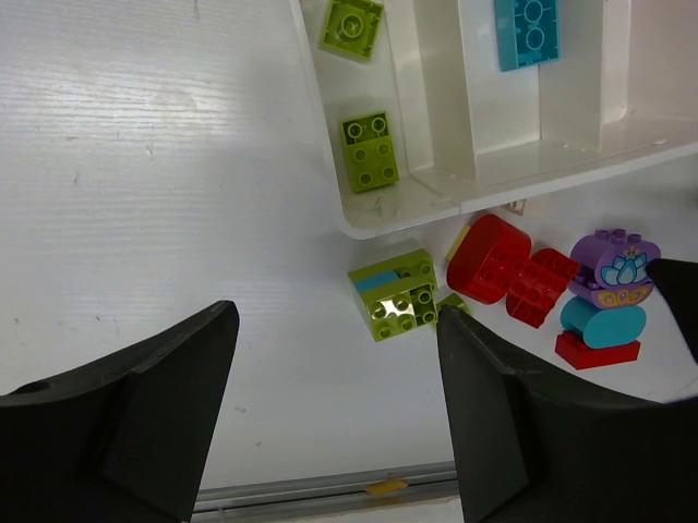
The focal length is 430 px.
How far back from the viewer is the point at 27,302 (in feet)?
0.961

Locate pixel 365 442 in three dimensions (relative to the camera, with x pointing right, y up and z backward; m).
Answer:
(0.016, -0.165, -0.397)

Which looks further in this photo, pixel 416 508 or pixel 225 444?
pixel 416 508

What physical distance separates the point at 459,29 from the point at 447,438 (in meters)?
0.352

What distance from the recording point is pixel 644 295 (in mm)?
365

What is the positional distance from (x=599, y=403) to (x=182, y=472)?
93 mm

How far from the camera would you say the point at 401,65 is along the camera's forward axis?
28.7cm

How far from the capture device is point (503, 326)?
0.384 metres

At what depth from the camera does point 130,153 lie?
27.5 centimetres

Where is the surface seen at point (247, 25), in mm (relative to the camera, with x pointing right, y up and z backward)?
(-64, 149, -264)

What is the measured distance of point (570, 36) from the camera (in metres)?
0.268

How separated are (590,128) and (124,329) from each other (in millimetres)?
350

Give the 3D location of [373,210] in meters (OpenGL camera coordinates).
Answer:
(0.014, 0.032, -0.254)

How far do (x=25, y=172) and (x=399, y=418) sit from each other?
13.61 inches

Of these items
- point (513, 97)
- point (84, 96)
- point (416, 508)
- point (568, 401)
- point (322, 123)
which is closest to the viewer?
point (568, 401)

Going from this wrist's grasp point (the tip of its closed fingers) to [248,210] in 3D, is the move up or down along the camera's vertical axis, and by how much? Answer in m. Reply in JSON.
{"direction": "up", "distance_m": 0.055}

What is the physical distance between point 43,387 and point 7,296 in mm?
279

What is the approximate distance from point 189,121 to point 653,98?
0.329 m

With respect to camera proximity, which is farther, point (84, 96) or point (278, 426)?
point (278, 426)

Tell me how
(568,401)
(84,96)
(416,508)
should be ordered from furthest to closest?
1. (416,508)
2. (84,96)
3. (568,401)

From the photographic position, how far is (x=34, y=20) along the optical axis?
242 millimetres

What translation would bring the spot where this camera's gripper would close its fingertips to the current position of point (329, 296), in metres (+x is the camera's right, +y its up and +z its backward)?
(-0.009, -0.008, -0.189)

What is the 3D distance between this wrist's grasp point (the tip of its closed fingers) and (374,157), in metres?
0.166

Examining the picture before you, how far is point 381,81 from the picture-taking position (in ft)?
0.946

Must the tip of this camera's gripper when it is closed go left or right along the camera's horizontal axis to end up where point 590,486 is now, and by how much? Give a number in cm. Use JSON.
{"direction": "right", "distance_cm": 3.9}

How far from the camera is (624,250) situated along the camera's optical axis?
1.131 ft

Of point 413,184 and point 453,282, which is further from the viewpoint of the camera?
point 453,282
